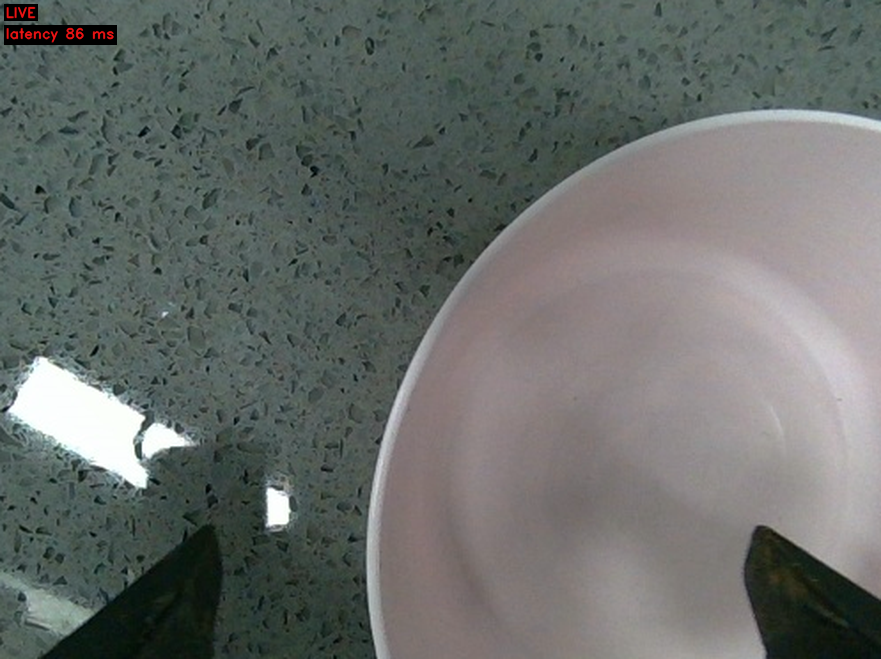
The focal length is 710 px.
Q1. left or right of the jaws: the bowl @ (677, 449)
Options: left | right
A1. right

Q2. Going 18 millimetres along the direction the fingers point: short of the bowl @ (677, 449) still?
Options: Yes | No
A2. Yes

